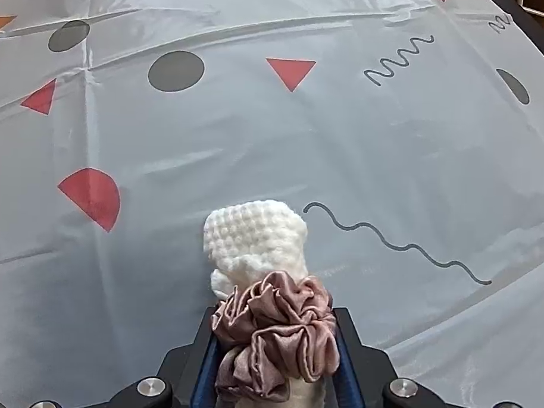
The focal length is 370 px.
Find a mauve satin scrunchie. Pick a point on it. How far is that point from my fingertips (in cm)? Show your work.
Where the fingertips would meet: at (278, 321), depth ~ 12.9 cm
Mauve satin scrunchie: at (275, 329), depth ~ 9.7 cm
Ahead = object depth - fingertip depth = 9.7 - 12.9 = -3.2 cm
Right of the fingertips ~ -0.1 cm
Down from the fingertips ~ -0.7 cm
Distance = sqrt(ahead**2 + right**2 + down**2) = sqrt((-3.2)**2 + (-0.1)**2 + (-0.7)**2) = 3.3 cm
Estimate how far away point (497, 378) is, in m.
0.124
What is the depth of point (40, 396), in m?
0.112
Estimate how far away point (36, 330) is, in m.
0.123
